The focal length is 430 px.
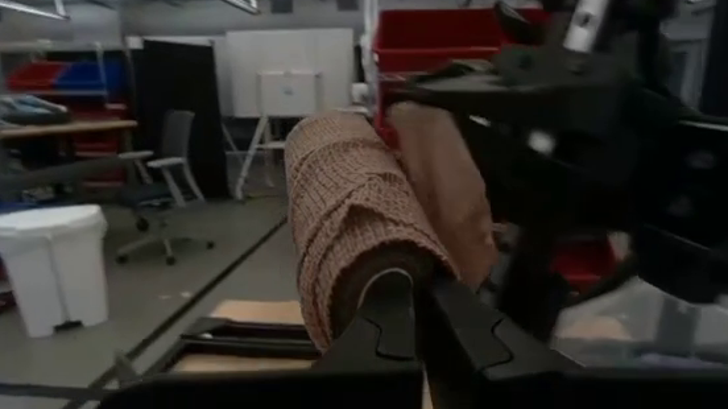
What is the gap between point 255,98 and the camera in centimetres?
501.1

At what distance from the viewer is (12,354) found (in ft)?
6.92

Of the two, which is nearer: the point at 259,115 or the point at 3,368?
the point at 3,368

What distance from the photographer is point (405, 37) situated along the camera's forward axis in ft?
6.36

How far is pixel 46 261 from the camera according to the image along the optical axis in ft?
7.14

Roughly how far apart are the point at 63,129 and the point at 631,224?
151.28 inches

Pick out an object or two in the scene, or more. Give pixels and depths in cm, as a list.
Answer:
- bandage (352,220): 10.8 cm

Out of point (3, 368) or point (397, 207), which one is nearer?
point (397, 207)

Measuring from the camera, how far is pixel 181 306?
2.56 meters

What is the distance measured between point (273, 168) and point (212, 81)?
3.931 feet

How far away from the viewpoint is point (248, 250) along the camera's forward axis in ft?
11.43

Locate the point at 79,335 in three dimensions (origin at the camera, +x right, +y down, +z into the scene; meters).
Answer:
(-1.465, 0.679, 2.257)

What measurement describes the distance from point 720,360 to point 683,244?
47.0 cm

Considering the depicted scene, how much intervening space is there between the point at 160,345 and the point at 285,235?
1762 millimetres

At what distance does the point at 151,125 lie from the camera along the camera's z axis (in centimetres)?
392.6

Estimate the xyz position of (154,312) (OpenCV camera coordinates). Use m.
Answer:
(-1.197, 0.618, 2.495)

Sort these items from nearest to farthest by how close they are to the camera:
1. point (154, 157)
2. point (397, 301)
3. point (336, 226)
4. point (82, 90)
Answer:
point (397, 301), point (336, 226), point (154, 157), point (82, 90)

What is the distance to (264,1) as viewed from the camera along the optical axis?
16.585 ft
